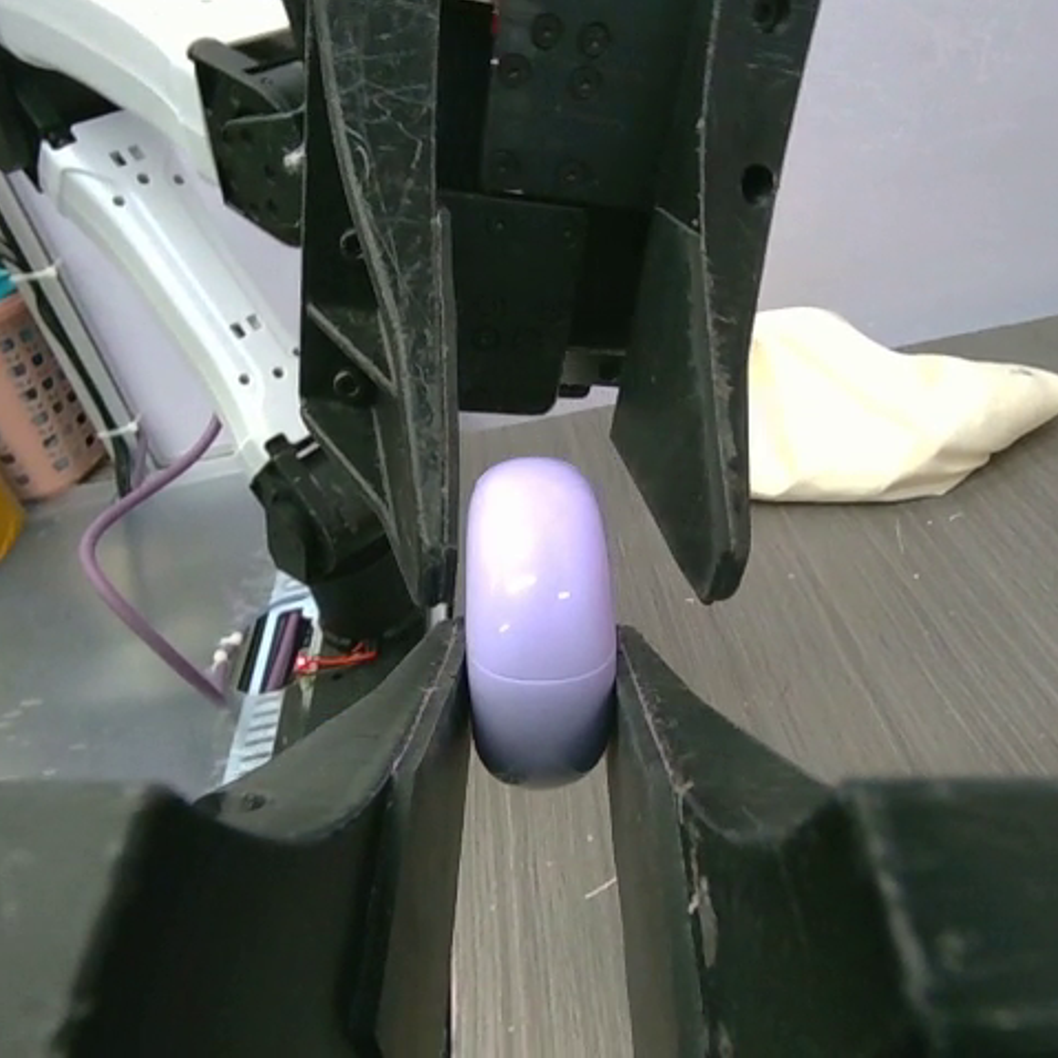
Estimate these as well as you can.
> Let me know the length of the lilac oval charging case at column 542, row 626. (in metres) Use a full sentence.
In the real world, the longest dimension of the lilac oval charging case at column 542, row 626 is about 0.047 metres.
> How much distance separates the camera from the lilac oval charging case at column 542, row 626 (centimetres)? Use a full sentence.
The lilac oval charging case at column 542, row 626 is at a depth of 11.2 centimetres.
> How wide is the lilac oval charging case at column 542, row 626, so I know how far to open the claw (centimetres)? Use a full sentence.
Edge to edge, the lilac oval charging case at column 542, row 626 spans 2.0 centimetres.
